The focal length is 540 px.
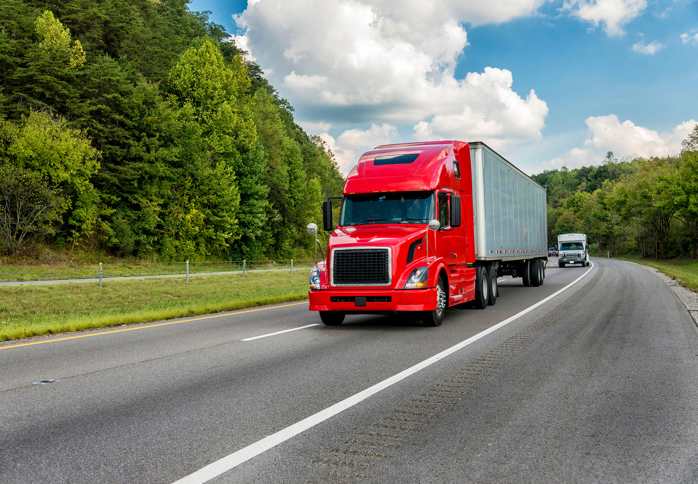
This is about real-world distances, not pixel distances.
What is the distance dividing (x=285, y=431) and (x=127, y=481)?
51.9 inches

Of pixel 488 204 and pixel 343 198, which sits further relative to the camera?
pixel 488 204

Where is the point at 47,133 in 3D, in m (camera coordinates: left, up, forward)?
(17.87, 6.45, 32.22)

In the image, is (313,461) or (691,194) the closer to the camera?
(313,461)

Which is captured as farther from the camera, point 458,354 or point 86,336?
point 86,336

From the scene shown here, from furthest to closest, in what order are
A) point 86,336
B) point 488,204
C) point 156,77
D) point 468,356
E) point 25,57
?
point 156,77
point 25,57
point 488,204
point 86,336
point 468,356

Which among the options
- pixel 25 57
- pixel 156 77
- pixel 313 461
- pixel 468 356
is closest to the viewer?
pixel 313 461

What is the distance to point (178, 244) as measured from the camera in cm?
4097

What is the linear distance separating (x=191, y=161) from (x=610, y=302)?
34.4m

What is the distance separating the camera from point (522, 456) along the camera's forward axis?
13.0 ft

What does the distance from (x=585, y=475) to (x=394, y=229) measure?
745 cm

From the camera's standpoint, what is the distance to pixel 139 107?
3941cm

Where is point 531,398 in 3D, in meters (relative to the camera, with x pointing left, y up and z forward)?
(-1.86, -1.60, 5.54)

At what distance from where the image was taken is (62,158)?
109 feet

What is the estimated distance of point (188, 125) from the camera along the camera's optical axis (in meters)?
41.5

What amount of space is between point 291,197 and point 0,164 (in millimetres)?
35789

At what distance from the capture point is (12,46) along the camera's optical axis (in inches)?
1347

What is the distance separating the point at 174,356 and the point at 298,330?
3.18m

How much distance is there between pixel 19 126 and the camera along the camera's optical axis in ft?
107

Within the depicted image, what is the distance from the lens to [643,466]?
12.3 feet

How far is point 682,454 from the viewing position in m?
3.98

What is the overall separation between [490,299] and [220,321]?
735cm

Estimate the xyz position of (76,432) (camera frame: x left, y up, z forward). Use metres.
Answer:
(2.25, -1.58, 4.50)
